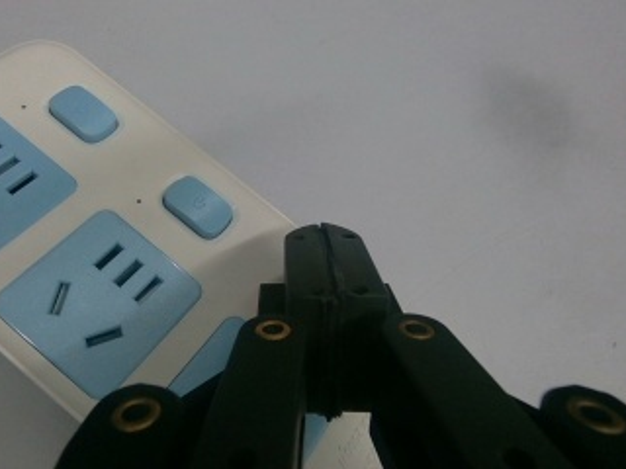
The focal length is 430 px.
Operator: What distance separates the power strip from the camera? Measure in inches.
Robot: 4 in
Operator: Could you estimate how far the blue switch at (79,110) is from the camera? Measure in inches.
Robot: 5 in
